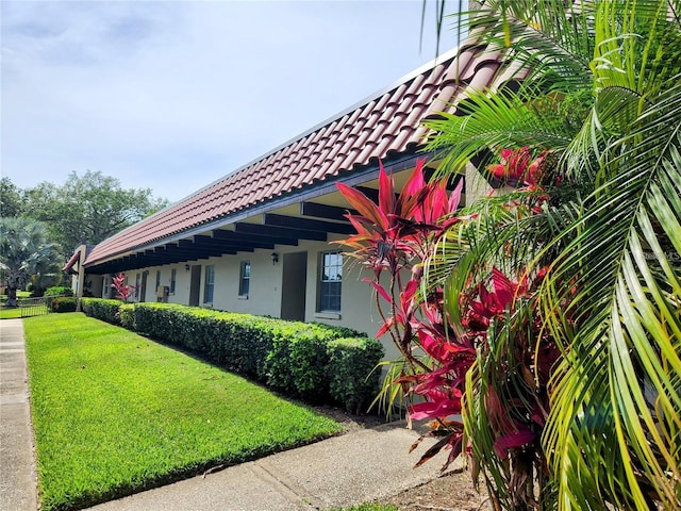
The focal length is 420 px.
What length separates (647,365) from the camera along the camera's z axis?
1026 millimetres

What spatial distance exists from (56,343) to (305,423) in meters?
11.1

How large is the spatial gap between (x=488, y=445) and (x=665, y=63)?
5.73 feet

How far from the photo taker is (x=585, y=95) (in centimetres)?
208

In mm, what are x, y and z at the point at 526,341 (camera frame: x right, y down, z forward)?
(884, 408, 1978)

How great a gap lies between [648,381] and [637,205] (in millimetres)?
736

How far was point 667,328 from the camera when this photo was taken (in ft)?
4.59

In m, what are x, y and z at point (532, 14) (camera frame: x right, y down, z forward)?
(1.03, -1.29, 2.23)

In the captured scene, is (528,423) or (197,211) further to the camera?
(197,211)

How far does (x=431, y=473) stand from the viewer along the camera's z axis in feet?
12.6

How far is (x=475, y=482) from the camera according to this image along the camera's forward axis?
190cm

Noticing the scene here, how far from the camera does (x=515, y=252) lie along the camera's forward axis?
2115 mm

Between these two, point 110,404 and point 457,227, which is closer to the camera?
point 457,227

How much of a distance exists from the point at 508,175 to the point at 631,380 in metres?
1.66

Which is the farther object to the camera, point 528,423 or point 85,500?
point 85,500

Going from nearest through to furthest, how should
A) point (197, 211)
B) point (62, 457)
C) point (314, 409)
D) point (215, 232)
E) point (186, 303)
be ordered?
1. point (62, 457)
2. point (314, 409)
3. point (215, 232)
4. point (197, 211)
5. point (186, 303)

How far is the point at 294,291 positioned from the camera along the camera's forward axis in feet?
40.0

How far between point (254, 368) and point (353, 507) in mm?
4703

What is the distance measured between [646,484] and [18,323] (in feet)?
88.6

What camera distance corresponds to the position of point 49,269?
3797cm

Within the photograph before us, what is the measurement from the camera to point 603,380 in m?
1.25

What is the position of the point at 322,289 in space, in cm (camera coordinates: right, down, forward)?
(-44, 84, 1039)

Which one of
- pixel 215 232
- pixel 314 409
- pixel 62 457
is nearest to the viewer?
pixel 62 457
